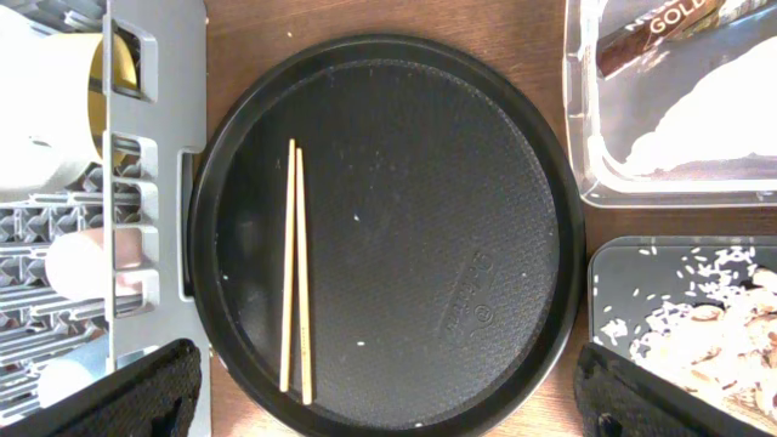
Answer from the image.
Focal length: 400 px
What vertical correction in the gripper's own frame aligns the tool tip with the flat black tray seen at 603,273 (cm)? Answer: down by 8.8
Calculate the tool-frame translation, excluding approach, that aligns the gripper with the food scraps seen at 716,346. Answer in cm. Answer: right by 22.4 and down by 11.8
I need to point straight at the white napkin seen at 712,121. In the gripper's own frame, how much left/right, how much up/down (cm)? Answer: right by 20.5 and up by 2.4
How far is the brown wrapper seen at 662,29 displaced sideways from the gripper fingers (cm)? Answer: right by 17.5
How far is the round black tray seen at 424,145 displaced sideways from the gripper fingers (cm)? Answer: right by 3.1
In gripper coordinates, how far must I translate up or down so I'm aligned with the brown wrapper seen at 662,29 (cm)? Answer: up by 7.7
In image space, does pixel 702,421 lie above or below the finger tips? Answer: Below
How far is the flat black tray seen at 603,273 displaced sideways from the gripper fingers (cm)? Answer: right by 16.1
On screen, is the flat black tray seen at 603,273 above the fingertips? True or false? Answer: True
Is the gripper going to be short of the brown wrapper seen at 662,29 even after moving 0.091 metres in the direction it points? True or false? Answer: True
